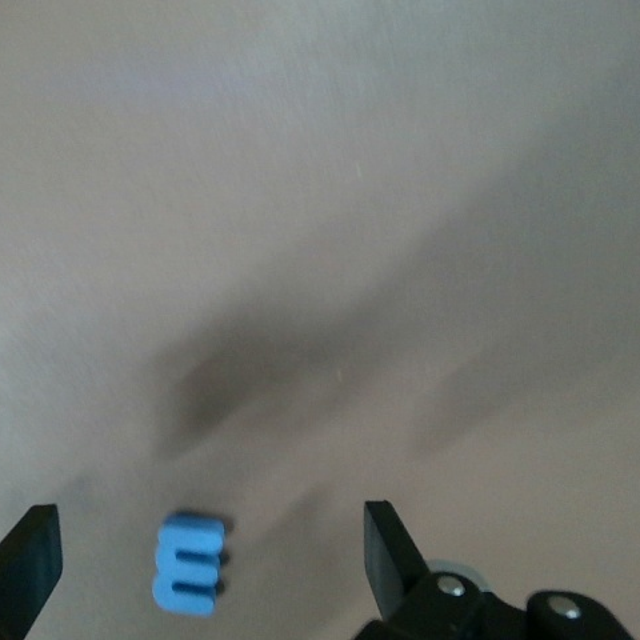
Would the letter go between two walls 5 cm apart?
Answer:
Yes.
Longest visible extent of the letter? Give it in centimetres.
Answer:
Approximately 3.8 cm.
